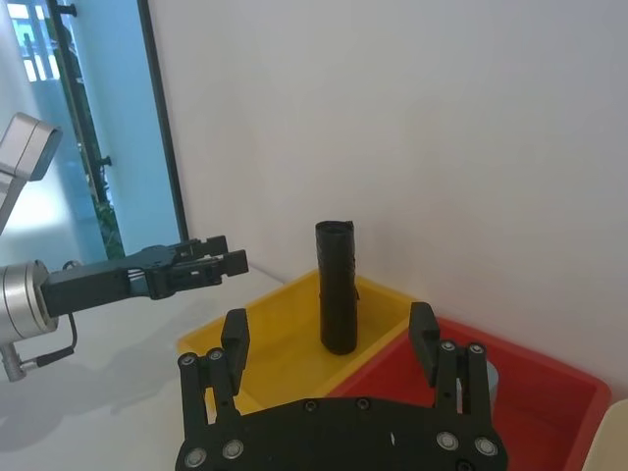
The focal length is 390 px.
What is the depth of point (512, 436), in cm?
35.6
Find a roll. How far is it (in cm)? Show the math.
Pixel: (337, 287)
Endpoints: (334, 221), (341, 355)
Size in pixels = √((341 − 334)² + (355 − 221)²) = 134 px
Real size ≈ 16.2 cm
Distance from the camera = focal length × real size / size in pixels = 390 × 16.2 / 134 = 47.1 cm
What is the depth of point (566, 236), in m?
0.329
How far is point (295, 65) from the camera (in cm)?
50.9
